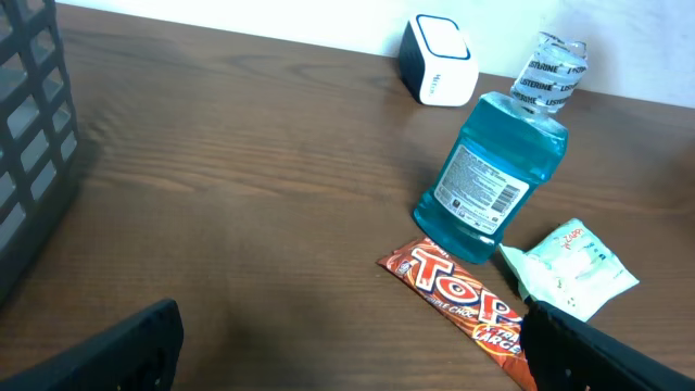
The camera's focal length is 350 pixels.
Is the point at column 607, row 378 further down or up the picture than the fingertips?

Down.

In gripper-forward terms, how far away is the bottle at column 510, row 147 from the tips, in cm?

15.8 cm.

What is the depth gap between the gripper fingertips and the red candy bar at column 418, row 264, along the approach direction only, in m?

0.151 m.

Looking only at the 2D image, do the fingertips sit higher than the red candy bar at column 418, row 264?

Nope.

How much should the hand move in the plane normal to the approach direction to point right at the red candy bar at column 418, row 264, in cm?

Right by 5.3 cm, down by 9.5 cm.

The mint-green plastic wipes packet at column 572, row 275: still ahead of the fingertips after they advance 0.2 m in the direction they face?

Nope.

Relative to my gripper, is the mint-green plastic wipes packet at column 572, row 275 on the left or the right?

Right.

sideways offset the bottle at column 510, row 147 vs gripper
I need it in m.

Right by 0.110 m.

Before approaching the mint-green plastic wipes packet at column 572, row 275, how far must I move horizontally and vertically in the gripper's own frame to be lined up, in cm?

Right by 18.4 cm, down by 11.3 cm.

